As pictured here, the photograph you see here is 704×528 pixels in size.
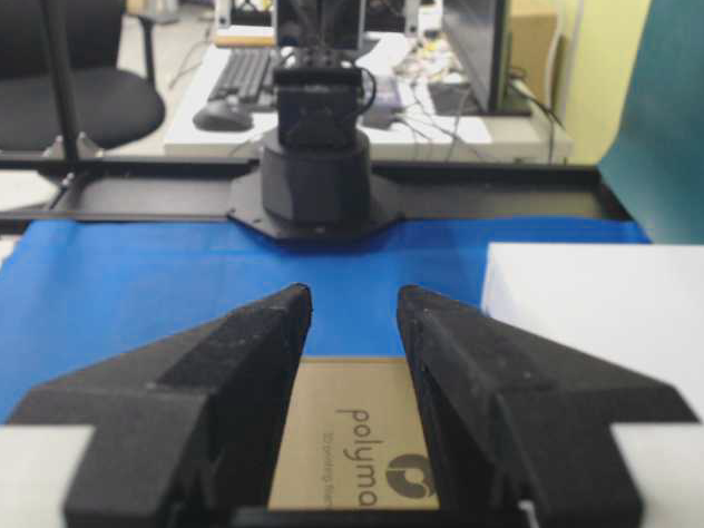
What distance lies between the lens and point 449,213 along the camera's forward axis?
0.729m

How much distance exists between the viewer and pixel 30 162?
0.799 metres

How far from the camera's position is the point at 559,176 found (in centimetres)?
79.7

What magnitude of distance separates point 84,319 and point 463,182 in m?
0.427

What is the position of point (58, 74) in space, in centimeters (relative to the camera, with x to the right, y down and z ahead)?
(-30.3, -19.6, 74.8)

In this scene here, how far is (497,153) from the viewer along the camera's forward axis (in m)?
1.077

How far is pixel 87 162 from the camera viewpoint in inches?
31.55

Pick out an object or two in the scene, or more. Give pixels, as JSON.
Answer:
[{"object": "office chair", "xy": [113, 106]}, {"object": "keyboard", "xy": [246, 71]}]

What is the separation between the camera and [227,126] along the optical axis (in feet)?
3.675

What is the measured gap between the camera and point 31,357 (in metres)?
0.519

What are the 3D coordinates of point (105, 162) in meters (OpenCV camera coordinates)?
(-0.274, -0.113, 0.804)

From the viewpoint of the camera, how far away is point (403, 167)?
797 mm
